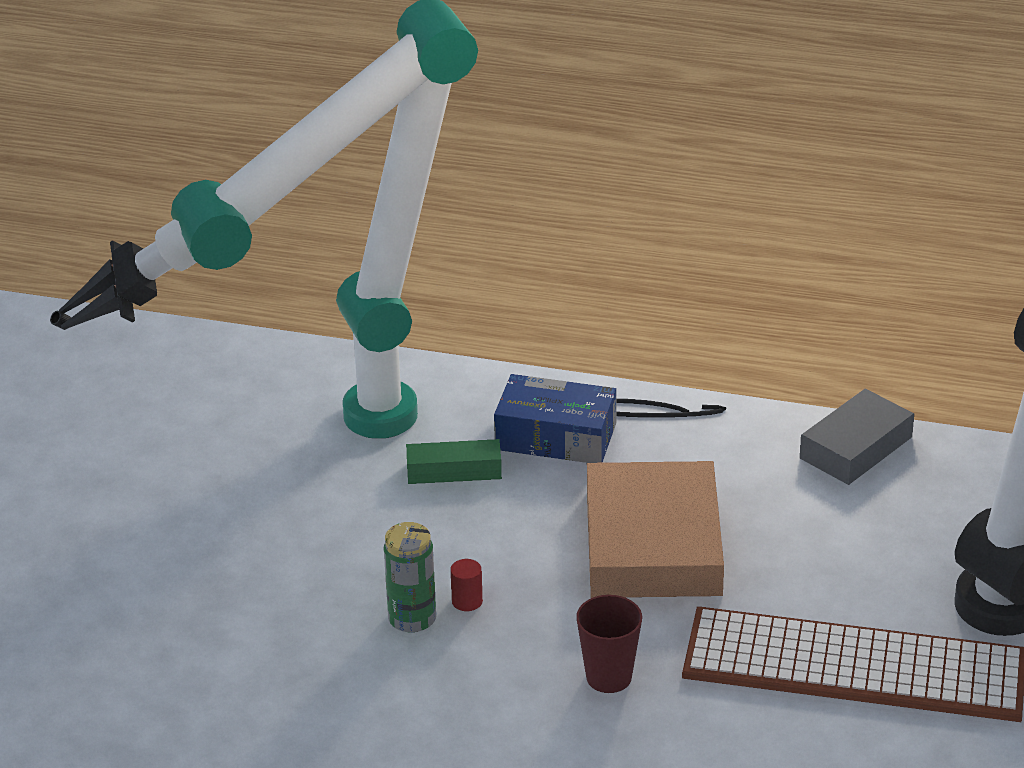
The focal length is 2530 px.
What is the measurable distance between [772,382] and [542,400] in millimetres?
1242

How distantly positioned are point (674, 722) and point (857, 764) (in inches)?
9.33

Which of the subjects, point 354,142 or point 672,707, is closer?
point 672,707

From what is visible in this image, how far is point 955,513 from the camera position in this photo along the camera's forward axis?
3535mm

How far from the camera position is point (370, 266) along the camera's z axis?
3.55 meters

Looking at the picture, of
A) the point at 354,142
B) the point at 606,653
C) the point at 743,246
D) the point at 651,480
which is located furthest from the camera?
the point at 354,142

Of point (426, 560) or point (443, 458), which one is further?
point (443, 458)

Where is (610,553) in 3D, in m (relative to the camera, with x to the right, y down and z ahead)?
(0.132, 0.227, 3.397)

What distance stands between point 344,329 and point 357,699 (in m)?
1.79

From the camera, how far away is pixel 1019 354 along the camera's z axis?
4864 millimetres

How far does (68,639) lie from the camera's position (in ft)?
11.04

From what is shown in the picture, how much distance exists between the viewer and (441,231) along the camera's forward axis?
5242 millimetres

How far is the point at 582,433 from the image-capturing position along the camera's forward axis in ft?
11.84

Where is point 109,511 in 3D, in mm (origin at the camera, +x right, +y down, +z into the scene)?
(-568, 180, 3574)

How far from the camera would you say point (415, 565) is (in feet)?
10.78

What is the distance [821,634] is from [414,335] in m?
1.79

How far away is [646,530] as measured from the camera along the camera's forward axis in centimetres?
343.3
